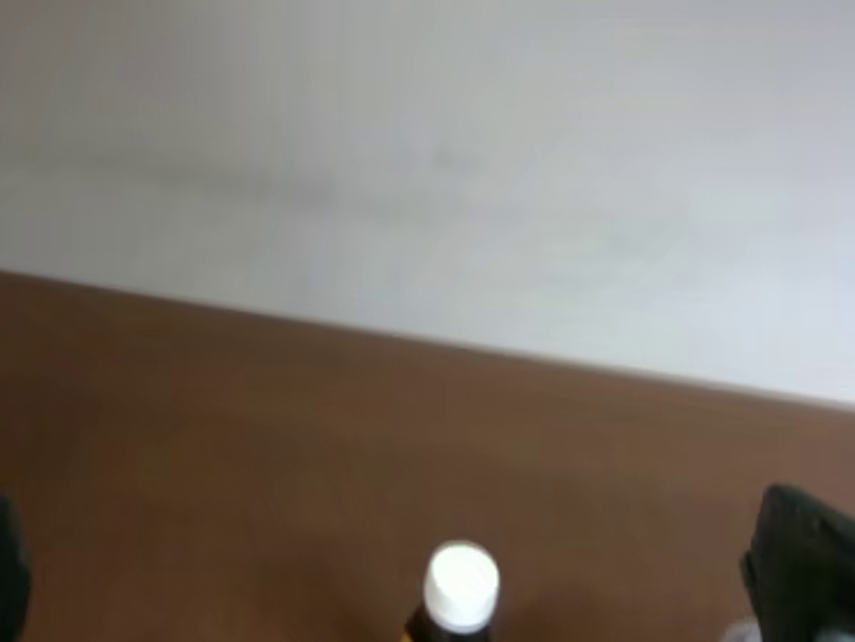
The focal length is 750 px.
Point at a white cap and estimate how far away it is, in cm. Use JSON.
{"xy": [463, 583], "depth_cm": 31.5}
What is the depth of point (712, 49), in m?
0.556
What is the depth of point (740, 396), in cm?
65.4
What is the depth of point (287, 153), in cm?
64.1
